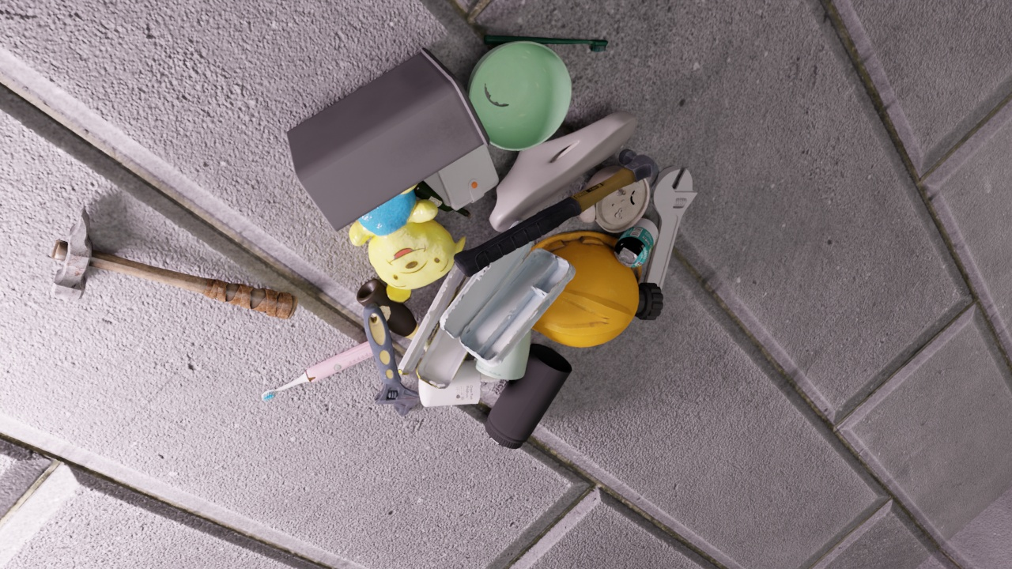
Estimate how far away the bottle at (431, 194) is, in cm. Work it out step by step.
Opposite edges: (417, 184), (468, 217)
Physical span parallel to the image plane ≈ 9.2 cm
Apparent span = √((468 - 417)² + (217 - 184)²) = 61 px
Focal length ≈ 730 px
Distance from the camera = focal length · physical span / apparent span = 730 · 9.2 / 61 = 110.1 cm
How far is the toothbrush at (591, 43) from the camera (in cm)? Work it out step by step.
Opposite edges: (483, 41), (607, 45)
Physical span parallel to the image plane ≈ 17.6 cm
Apparent span = √((607 - 483)² + (45 - 41)²) = 124 px
Distance from the camera = focal length · physical span / apparent span = 730 · 17.6 / 124 = 103.6 cm
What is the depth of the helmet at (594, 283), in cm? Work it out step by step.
Opposite edges: (543, 315), (659, 315)
Physical span parallel to the image plane ≈ 19.5 cm
Apparent span = 659 - 543 = 116 px
Distance from the camera = focal length · physical span / apparent span = 730 · 19.5 / 116 = 122.7 cm
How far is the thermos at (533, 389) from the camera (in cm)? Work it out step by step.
Opposite edges: (555, 350), (497, 442)
Physical span parallel to the image plane ≈ 19.6 cm
Apparent span = √((555 - 497)² + (442 - 350)²) = 109 px
Distance from the camera = focal length · physical span / apparent span = 730 · 19.6 / 109 = 131.3 cm
